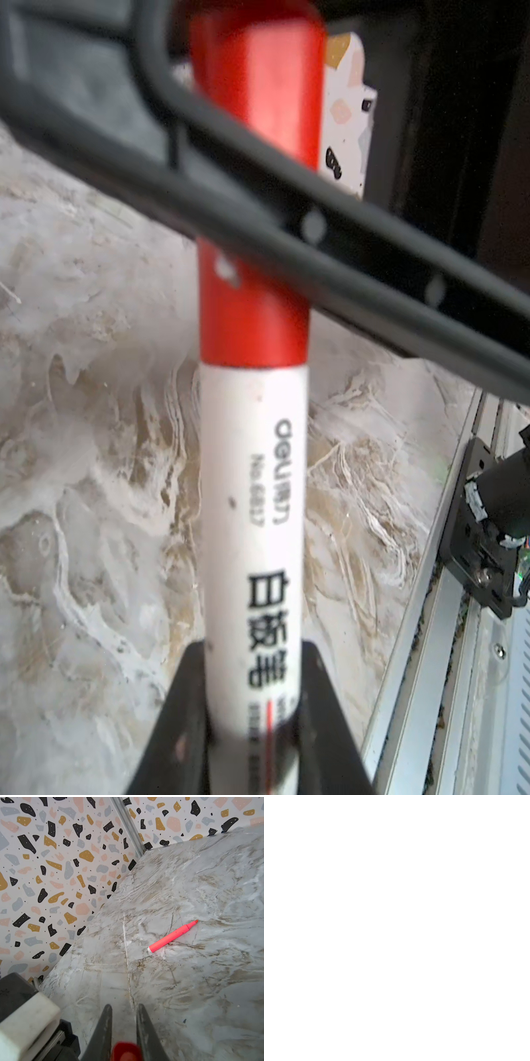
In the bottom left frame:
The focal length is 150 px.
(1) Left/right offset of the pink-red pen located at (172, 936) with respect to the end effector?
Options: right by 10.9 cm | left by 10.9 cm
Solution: right by 10.9 cm
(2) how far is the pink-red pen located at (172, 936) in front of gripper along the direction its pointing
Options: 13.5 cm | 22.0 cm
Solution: 22.0 cm
